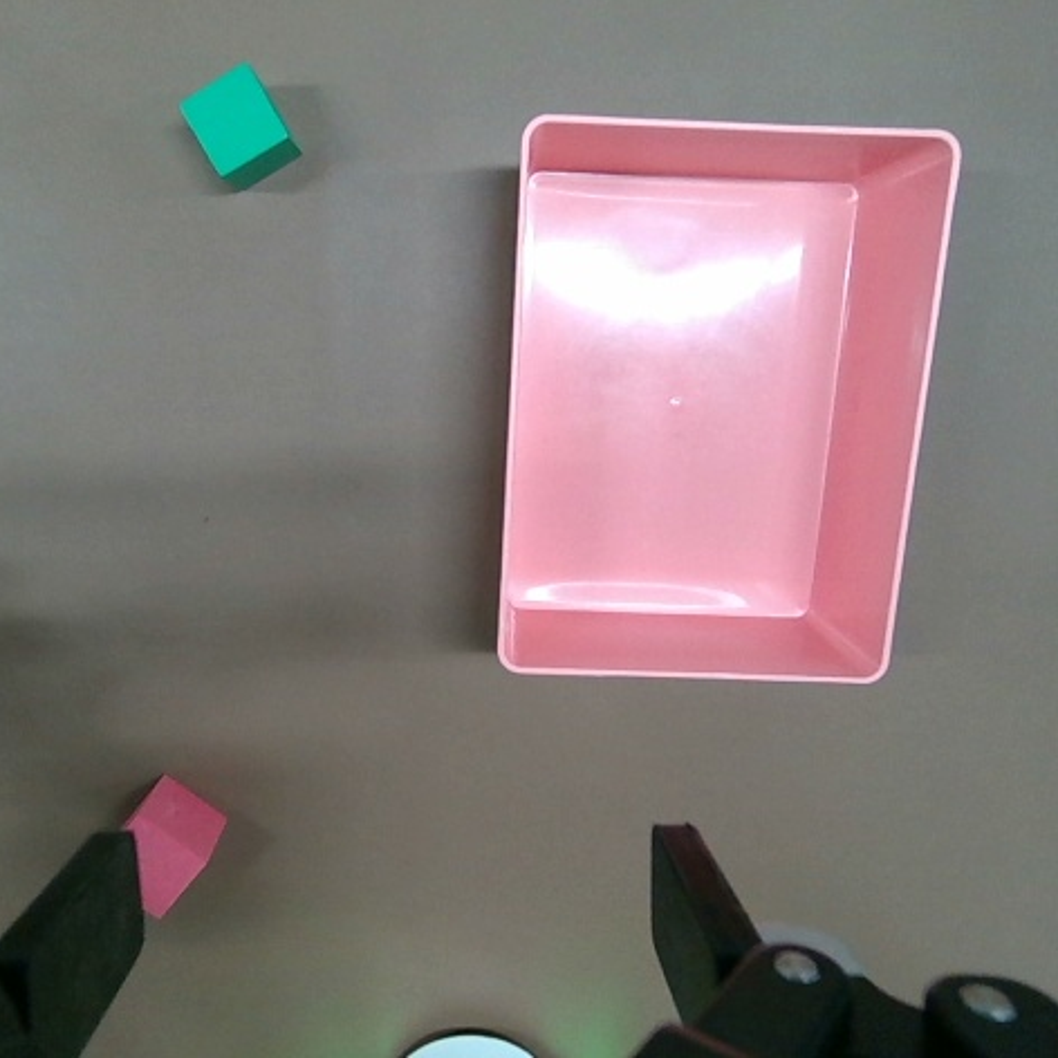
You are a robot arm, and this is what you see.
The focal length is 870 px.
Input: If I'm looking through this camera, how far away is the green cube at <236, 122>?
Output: 512 millimetres.
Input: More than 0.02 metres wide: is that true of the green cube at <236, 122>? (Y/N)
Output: Y.
